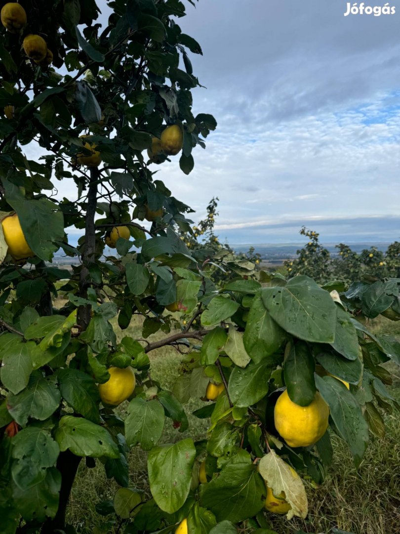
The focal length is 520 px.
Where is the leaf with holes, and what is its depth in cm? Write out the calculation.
Position in the image: (85, 438)
Endpoints: (58, 427), (119, 452)
Apparent size = √((119 - 58)² + (452 - 427)²) = 66 px
Real size ≈ 9.9 cm
Distance = focal length · real size / apparent size = 520 · 9.9 / 66 = 78.0 cm
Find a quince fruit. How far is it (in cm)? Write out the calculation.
Position in the image: (300, 420)
Endpoints: (274, 416), (327, 424)
Apparent size = √((327 - 274)² + (424 - 416)²) = 54 px
Real size ≈ 8.0 cm
Distance = focal length · real size / apparent size = 520 · 8.0 / 54 = 77.0 cm
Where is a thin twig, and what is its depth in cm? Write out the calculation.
Position in the image: (175, 338)
Endpoints: (144, 348), (208, 331)
Apparent size = √((208 - 144)² + (348 - 331)²) = 66 px
Real size ≈ 12.5 cm
Distance = focal length · real size / apparent size = 520 · 12.5 / 66 = 98.5 cm
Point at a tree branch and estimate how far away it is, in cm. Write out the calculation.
Position in the image: (88, 248)
Endpoints: (82, 329), (95, 168)
Apparent size = √((95 - 82)² + (329 - 168)²) = 162 px
Real size ≈ 39.8 cm
Distance = focal length · real size / apparent size = 520 · 39.8 / 162 = 127.8 cm
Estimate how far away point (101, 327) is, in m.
0.87
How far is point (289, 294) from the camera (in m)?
0.70
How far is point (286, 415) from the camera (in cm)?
77.2
